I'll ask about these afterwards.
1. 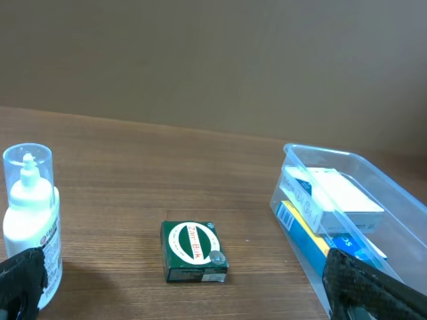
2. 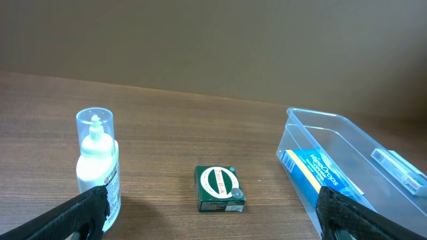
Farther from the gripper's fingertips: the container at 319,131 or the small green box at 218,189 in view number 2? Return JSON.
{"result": "container"}
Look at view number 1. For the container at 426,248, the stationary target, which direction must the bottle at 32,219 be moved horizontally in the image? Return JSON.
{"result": "right"}
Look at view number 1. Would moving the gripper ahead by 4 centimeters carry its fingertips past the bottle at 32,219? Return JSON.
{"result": false}
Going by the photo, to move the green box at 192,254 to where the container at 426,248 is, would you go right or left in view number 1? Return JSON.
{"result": "right"}
